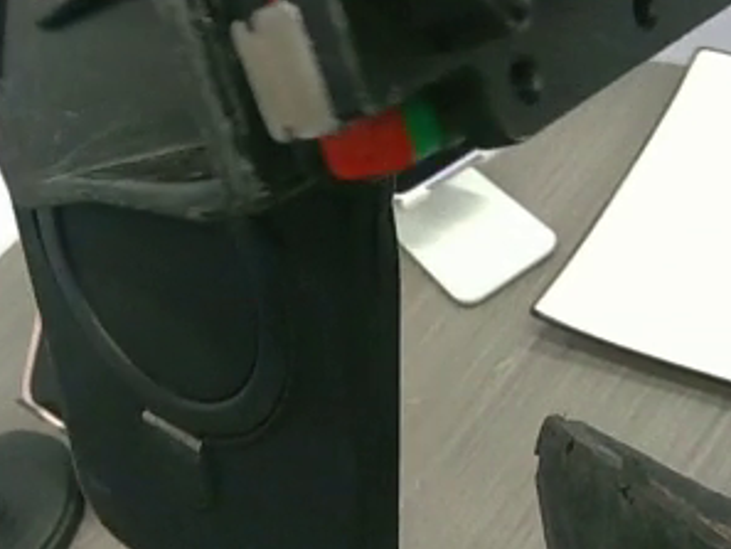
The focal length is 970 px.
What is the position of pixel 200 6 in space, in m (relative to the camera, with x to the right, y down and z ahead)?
(-0.012, -0.020, 0.072)

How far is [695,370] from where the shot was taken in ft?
1.481

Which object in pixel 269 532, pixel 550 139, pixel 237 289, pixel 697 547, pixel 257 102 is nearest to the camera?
pixel 257 102

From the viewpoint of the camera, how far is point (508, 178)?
600 millimetres

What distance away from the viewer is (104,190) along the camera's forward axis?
0.112 metres

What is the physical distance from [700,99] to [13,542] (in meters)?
0.455

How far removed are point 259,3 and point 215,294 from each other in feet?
0.208

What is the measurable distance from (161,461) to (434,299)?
402mm

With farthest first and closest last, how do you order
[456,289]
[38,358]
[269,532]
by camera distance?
[456,289] > [38,358] > [269,532]

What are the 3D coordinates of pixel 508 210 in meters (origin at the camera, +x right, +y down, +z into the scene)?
(0.081, -0.036, 0.572)

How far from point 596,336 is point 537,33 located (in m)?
0.418

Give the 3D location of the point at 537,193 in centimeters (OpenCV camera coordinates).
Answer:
(10.0, -4.7, 58.3)

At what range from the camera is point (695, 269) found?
48.8 cm

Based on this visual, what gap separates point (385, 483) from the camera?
132 millimetres

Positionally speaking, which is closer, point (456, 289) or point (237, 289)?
point (237, 289)

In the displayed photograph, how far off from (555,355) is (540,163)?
5.76 inches

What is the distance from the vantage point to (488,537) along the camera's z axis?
0.442m

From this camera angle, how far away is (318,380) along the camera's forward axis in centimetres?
12.3

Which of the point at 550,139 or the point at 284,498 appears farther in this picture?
the point at 550,139

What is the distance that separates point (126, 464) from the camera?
0.168 meters

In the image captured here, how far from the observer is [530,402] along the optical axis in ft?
1.596

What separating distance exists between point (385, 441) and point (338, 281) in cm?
2.5

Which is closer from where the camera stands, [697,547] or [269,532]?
[697,547]
